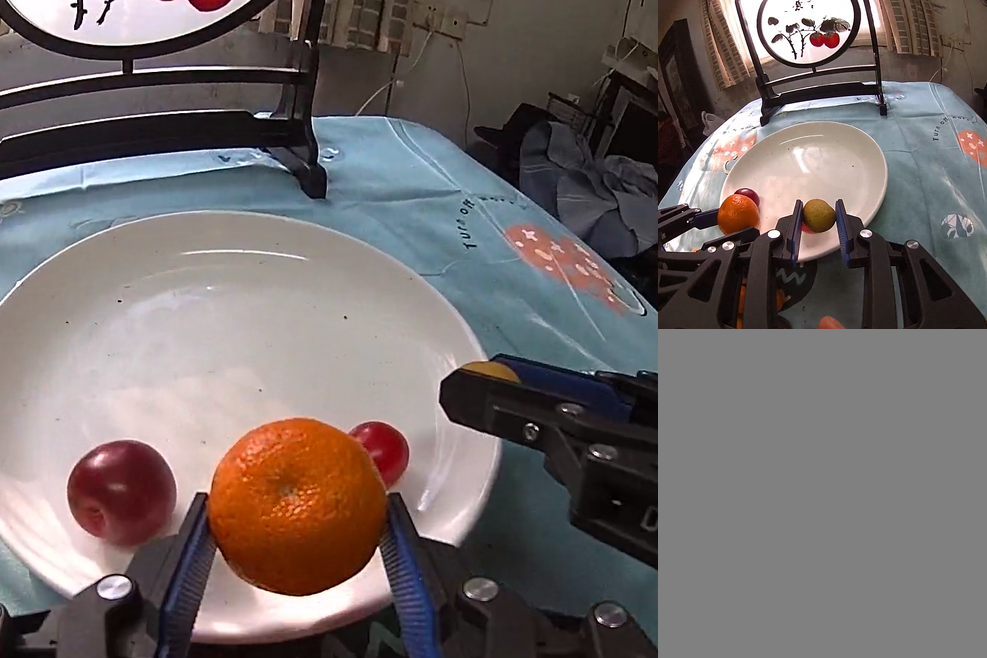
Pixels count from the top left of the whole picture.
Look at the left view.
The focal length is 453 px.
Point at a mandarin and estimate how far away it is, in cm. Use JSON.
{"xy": [298, 508], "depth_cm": 9.8}
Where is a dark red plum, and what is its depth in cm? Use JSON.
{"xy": [121, 491], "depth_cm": 14.0}
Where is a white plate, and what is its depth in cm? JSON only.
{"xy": [179, 333], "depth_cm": 24.3}
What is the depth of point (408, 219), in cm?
37.8
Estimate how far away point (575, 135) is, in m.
0.912
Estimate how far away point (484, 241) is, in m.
0.372
